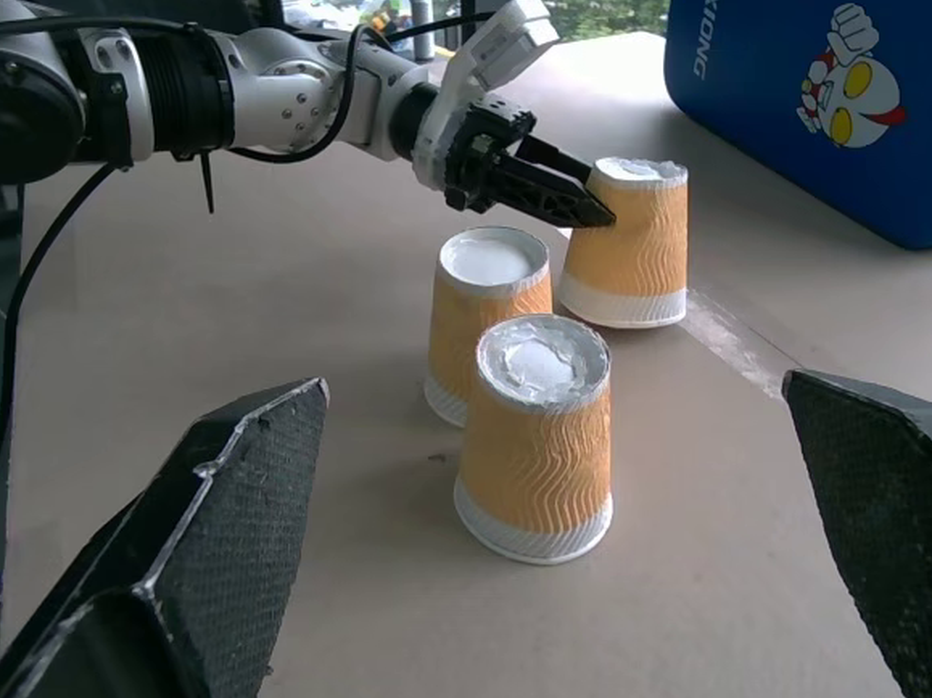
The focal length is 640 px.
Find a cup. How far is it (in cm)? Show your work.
Location: (531, 484)
Edge pixels: (533, 316), (533, 563)
Size in pixels = 563 - 316 = 247 px
True size: about 10.3 cm
Depth = focal length * true size / size in pixels = 640 * 10.3 / 247 = 26.7 cm
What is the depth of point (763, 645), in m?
0.23
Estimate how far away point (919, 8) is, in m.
0.39
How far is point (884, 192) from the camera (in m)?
0.45
